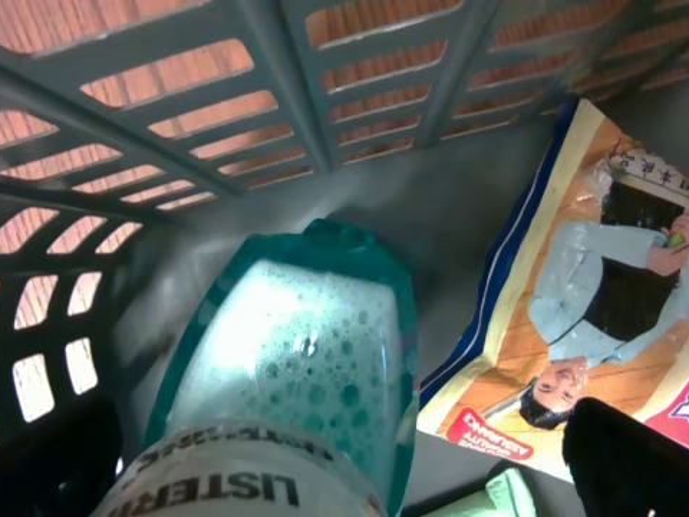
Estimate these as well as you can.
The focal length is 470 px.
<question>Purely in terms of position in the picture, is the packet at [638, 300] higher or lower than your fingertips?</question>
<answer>Higher</answer>
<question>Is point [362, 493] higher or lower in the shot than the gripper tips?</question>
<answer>Lower</answer>
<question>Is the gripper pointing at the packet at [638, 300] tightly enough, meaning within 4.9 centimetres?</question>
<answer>No</answer>
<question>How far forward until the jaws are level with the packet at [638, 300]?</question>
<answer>5.0 centimetres</answer>
